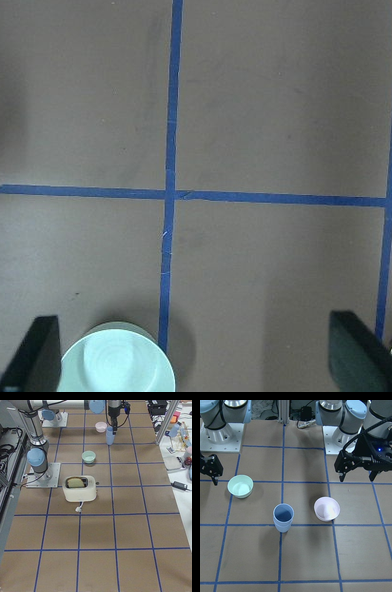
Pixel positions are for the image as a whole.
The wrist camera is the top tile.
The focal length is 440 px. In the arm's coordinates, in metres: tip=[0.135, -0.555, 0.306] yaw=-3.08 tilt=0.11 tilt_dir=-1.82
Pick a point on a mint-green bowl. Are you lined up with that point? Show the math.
Mint-green bowl: pixel (118, 366)
Going straight down, the gripper lands at: (162, 217)
Offset right in the image ≈ -0.049 m
Offset up in the image ≈ -0.159 m
Image right, in the arm's axes = (cos(yaw), sin(yaw)) = (cos(-3.08), sin(-3.08)) = (-0.998, -0.062)
Image up, in the arm's axes = (-sin(yaw), cos(yaw)) = (0.062, -0.998)
Move = offset right · image right + offset up · image up = -0.049 · (-0.998, -0.062) + (-0.159) · (0.062, -0.998) = (0.039, 0.162) m
Goal = tip + move = (0.135, -0.555) + (0.039, 0.162) = (0.174, -0.393) m
Distance to move = √(0.039² + 0.162²) = 0.167 m
Lined up (within 0.02 m)? 0.167 ≥ 0.02, so no
